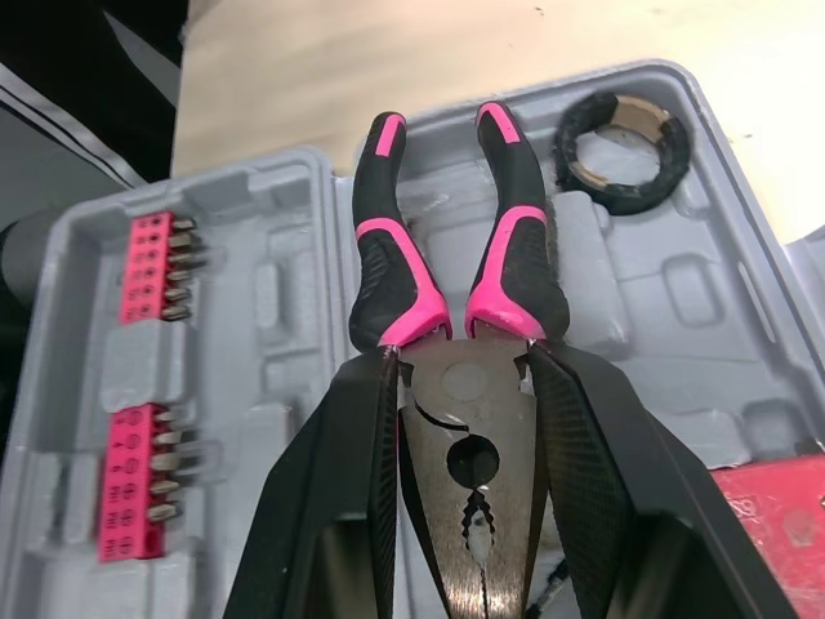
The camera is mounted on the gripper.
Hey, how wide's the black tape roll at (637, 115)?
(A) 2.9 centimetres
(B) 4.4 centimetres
(B) 4.4 centimetres
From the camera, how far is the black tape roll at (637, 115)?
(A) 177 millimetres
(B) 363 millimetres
(A) 177 millimetres
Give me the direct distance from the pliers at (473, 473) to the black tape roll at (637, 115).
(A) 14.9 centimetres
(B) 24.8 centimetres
(A) 14.9 centimetres
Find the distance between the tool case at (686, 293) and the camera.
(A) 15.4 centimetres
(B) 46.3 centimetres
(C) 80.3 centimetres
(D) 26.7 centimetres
(A) 15.4 centimetres
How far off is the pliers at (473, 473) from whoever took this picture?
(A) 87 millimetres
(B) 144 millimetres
(A) 87 millimetres
